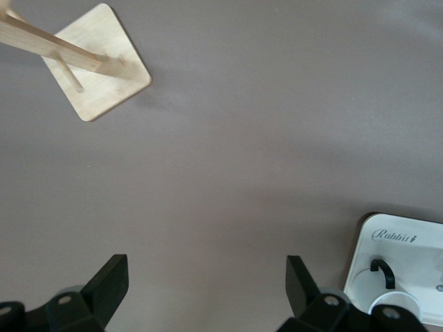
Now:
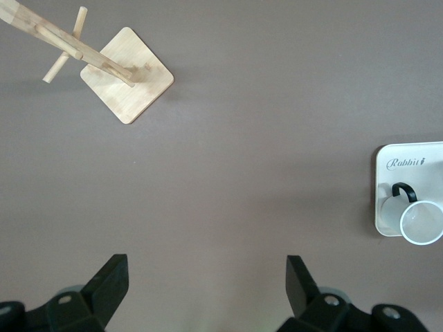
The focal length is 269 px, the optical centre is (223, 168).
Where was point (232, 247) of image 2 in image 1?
[180, 283]
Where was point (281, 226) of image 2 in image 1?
[239, 273]
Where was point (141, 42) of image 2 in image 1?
[119, 27]
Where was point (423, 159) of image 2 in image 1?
[414, 237]
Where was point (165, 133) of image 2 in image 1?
[128, 141]
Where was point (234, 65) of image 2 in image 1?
[225, 81]
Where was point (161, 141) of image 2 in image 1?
[123, 150]
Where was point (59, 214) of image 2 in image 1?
out of view
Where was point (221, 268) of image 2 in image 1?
[164, 301]
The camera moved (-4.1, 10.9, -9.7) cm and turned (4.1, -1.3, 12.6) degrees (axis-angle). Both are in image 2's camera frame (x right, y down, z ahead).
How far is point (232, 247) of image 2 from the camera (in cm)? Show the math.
In image 1: (180, 283)
Lens distortion: small
Without the rotation = (180, 283) rotated by (-4.1, 1.3, -12.6) degrees = (214, 312)
Shift in y = 312 - 247 = 65 px
Pixels from centre = 312 - 168 = 144 px
Depth = (focal length * move down - pixels from centre * move ahead) / shift = (269 * 10.9 - 144 * (-9.7)) / 65 = (2932.1 - (-1396.8)) / 65 = 4328.9 / 65 = 66.6 cm
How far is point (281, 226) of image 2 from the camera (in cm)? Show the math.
In image 1: (239, 273)
Lens distortion: small
Without the rotation = (239, 273) rotated by (-4.1, 1.3, -12.6) degrees = (271, 289)
Shift in y = 289 - 226 = 63 px
Pixels from centre = 289 - 168 = 121 px
Depth = (focal length * move down - pixels from centre * move ahead) / shift = (269 * 10.9 - 121 * (-9.7)) / 63 = (2932.1 - (-1173.7)) / 63 = 4105.8 / 63 = 65.2 cm
